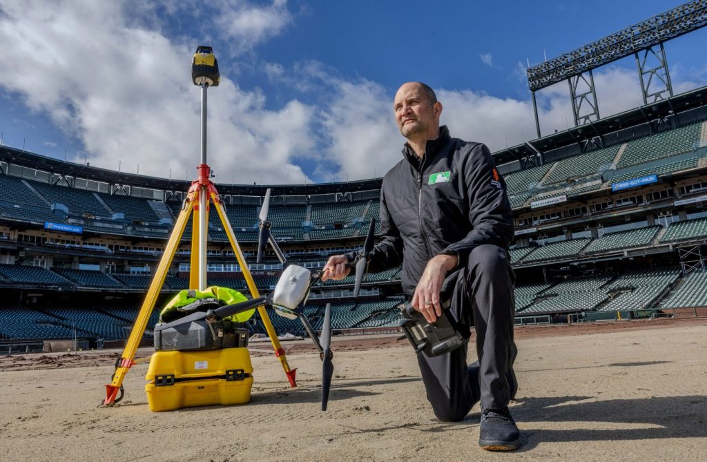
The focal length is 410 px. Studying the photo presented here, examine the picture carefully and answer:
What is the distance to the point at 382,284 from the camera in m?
42.7

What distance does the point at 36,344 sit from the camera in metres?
25.6

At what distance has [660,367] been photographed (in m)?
5.09

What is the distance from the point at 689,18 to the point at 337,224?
3905 centimetres

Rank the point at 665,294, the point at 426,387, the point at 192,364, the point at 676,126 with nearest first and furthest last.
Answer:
the point at 426,387, the point at 192,364, the point at 665,294, the point at 676,126

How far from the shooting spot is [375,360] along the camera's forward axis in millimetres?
10680

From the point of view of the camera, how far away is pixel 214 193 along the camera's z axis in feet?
19.1

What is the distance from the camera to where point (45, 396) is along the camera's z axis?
19.6 feet

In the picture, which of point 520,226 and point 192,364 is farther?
point 520,226

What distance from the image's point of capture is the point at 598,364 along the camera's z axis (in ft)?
20.1

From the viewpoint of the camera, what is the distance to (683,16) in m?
35.5

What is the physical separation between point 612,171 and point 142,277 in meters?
46.3

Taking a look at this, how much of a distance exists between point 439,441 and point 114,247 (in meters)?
49.2

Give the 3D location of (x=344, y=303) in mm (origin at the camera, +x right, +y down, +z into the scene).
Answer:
(-923, 7750, 43781)

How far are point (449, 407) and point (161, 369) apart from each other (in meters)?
2.87

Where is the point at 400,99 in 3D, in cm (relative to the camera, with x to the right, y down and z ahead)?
(36, -100, 312)

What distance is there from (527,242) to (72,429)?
140ft

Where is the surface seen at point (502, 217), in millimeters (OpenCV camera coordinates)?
(900, -84, 2479)

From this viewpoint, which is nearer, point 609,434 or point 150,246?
point 609,434

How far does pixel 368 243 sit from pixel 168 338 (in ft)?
8.46

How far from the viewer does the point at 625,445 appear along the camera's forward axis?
1.97 m

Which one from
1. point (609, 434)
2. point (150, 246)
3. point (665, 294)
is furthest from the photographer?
point (150, 246)

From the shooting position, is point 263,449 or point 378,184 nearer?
point 263,449
